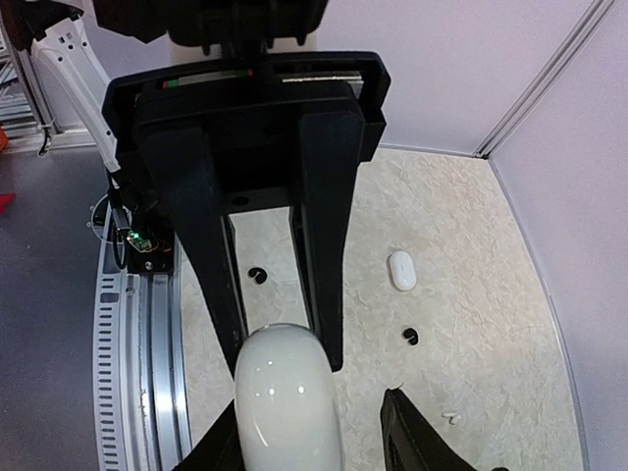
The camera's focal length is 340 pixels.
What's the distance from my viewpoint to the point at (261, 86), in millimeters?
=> 96
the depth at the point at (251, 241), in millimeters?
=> 503
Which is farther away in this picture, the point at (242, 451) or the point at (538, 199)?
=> point at (538, 199)
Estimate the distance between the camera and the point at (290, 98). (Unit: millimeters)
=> 94
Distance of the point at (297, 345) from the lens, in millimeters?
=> 73
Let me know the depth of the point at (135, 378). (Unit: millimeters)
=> 364
